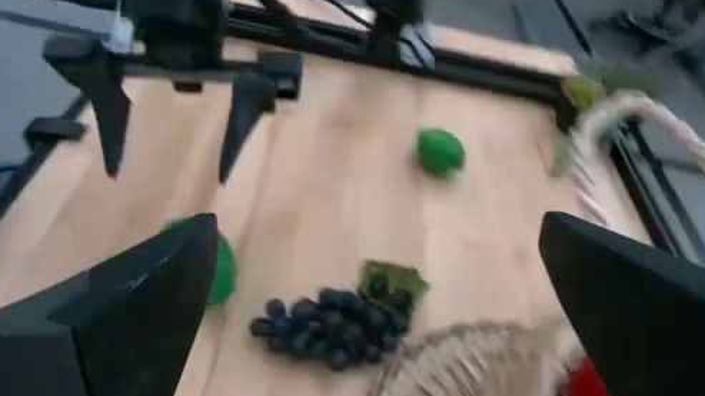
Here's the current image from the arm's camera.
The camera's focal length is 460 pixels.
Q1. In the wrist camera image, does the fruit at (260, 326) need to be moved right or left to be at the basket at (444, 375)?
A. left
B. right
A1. B

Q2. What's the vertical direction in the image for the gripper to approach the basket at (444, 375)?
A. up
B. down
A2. B

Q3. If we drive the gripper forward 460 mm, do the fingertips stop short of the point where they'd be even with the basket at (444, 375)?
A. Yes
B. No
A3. B

